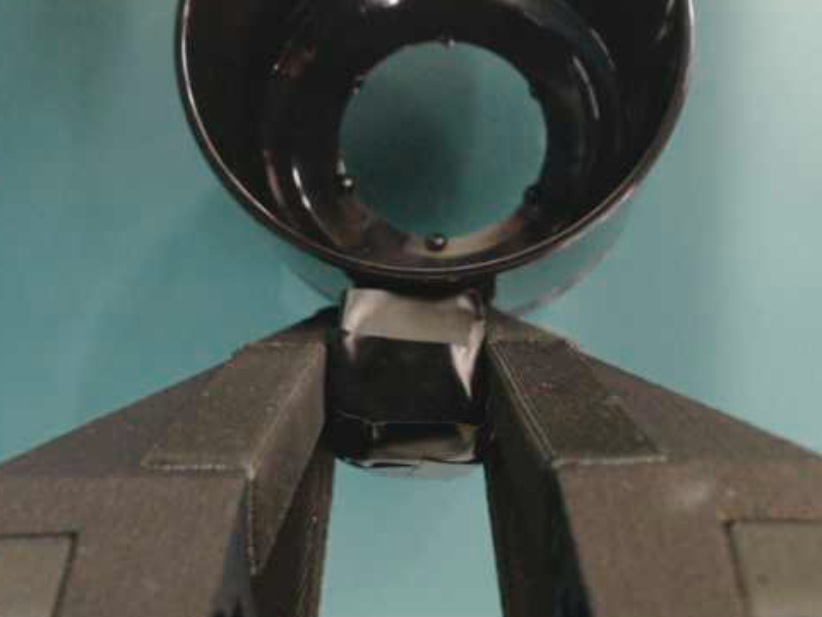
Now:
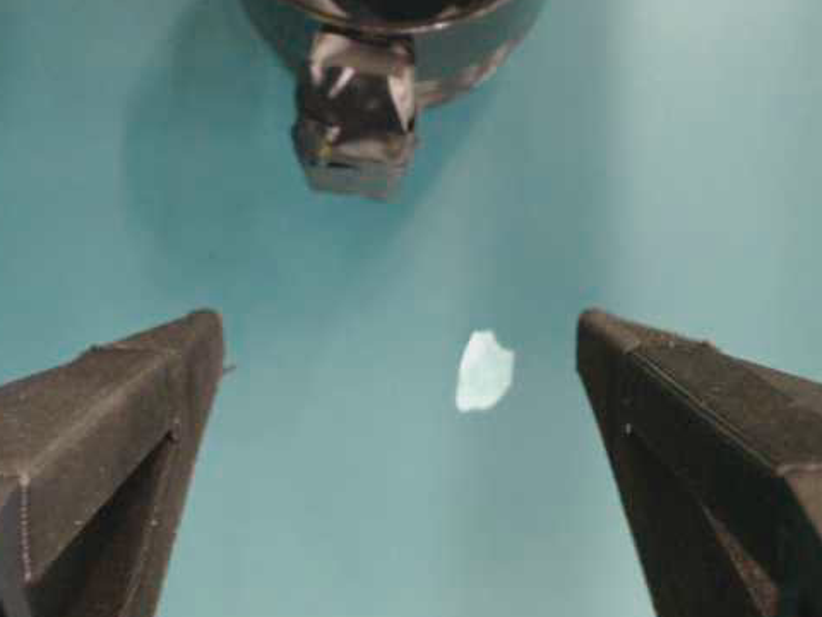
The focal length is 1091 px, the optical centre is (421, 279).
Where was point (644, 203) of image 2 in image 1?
hidden
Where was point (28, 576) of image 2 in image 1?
on the gripper
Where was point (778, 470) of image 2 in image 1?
on the gripper
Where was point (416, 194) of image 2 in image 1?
hidden
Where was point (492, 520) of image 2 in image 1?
out of view
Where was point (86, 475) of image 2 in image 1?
on the gripper
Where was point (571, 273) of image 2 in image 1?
hidden
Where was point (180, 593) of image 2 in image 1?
out of view
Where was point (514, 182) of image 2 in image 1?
hidden
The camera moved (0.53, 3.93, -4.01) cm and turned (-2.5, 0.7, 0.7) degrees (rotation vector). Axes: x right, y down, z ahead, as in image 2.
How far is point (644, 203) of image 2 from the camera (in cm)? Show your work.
Match in image 1: hidden, so can't triangulate
Depth ≈ 25.9 cm
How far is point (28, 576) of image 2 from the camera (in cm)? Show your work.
Match in image 1: it moves with the camera, so can't triangulate
Depth ≈ 9.5 cm
